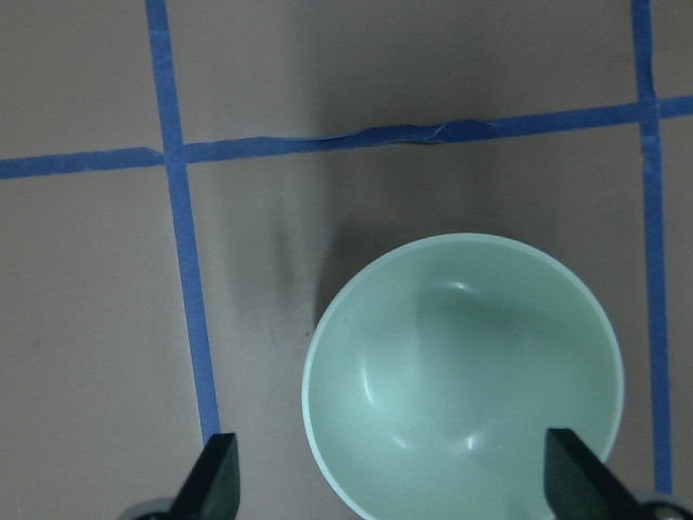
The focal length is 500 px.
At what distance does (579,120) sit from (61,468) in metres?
0.325

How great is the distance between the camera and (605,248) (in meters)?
0.259

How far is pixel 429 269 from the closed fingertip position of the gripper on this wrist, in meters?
0.095

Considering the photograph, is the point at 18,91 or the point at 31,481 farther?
the point at 31,481

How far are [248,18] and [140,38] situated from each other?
0.175 feet

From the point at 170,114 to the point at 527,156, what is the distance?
0.179 meters

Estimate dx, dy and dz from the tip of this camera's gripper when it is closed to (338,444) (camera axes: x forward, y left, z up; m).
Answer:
(0.063, 0.017, -0.024)

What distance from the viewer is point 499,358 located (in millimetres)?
252

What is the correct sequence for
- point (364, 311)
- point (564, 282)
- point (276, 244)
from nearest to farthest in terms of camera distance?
point (564, 282)
point (364, 311)
point (276, 244)

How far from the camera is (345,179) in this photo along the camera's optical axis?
252 millimetres

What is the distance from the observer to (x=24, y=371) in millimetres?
261

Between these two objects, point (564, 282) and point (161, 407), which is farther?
point (161, 407)

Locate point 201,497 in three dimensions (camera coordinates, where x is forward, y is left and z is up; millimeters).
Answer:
(112, 33, -53)

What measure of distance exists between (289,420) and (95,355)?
10.7 cm

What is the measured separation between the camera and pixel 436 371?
25.4cm

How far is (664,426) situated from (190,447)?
0.255 metres

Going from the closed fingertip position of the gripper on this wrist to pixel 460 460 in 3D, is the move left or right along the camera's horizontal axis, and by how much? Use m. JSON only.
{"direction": "right", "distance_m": 0.042}

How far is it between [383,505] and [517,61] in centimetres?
21.8

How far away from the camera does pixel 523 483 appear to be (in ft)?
0.758

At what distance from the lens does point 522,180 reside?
254 millimetres

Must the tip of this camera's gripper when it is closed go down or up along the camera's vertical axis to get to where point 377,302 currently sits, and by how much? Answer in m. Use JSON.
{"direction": "up", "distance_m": 0.038}

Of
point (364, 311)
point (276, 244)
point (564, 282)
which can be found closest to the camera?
point (564, 282)

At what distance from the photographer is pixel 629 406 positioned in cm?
27.0

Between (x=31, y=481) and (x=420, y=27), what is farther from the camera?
(x=31, y=481)

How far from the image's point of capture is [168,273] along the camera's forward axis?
0.257m

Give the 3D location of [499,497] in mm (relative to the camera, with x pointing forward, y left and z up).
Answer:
(231, -69, -108)

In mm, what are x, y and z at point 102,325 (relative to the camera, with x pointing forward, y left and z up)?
(259, 128, -33)
